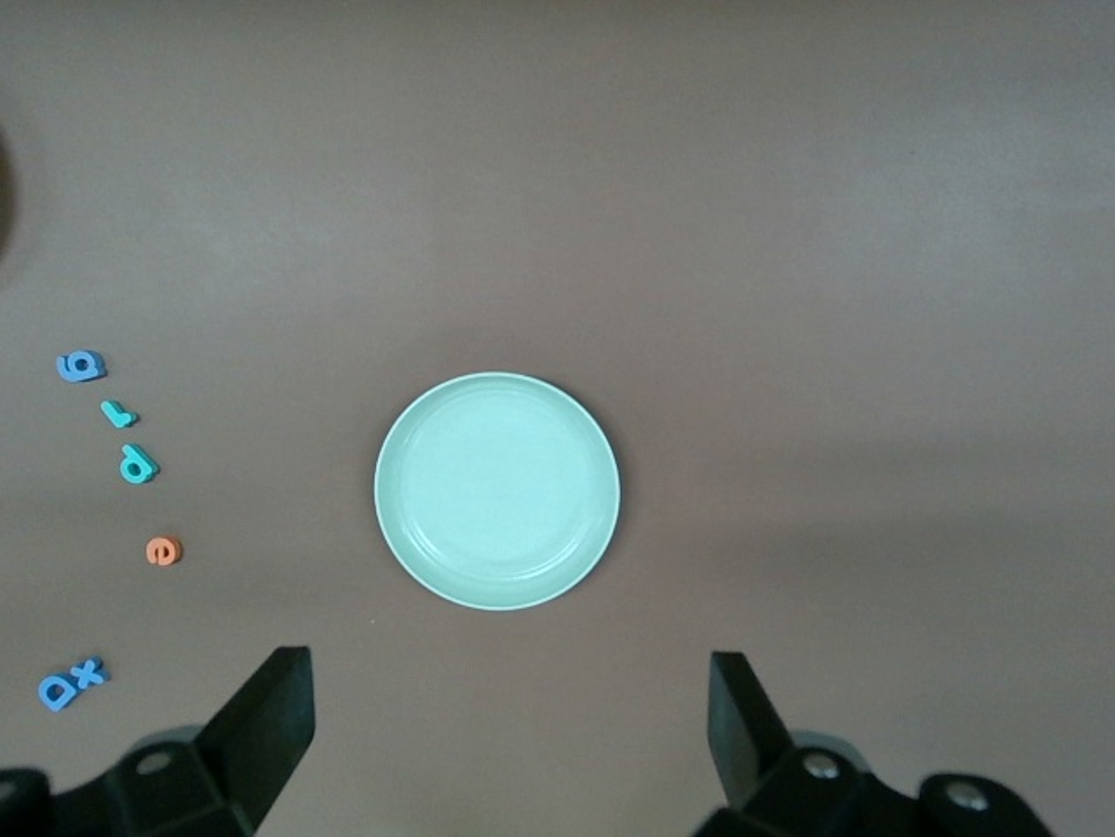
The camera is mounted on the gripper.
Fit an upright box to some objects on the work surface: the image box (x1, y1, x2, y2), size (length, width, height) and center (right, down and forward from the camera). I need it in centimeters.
- mint green plate: [375, 373, 620, 610], [19.4, 19.3, 1.9], [-4.9, 6.2, 56.0] cm

